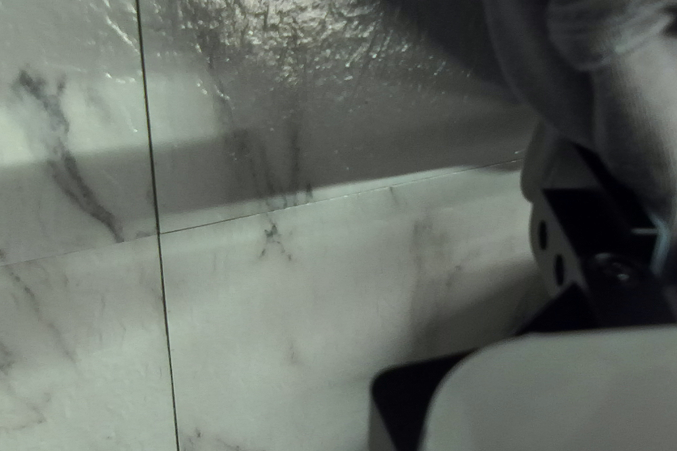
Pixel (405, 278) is 0.0 cm above the floor.
